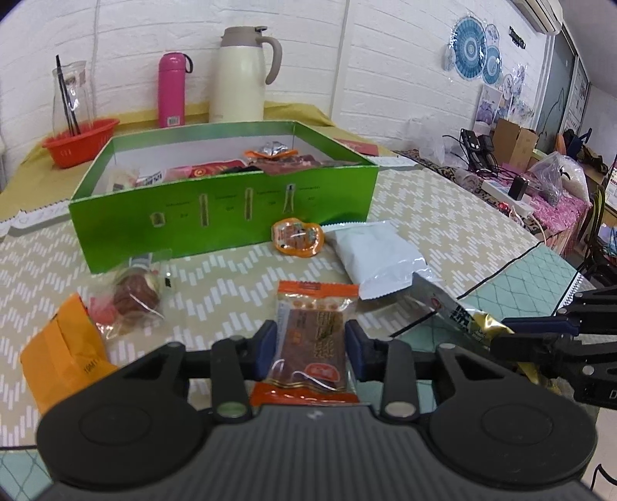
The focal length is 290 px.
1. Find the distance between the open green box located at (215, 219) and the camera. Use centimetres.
22.1
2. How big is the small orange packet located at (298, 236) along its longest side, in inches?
1.8
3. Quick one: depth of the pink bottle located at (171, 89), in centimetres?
48.7
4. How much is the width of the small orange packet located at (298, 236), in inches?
1.3
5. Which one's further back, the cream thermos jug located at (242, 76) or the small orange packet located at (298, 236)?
cream thermos jug
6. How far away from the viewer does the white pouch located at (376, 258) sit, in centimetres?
22.1
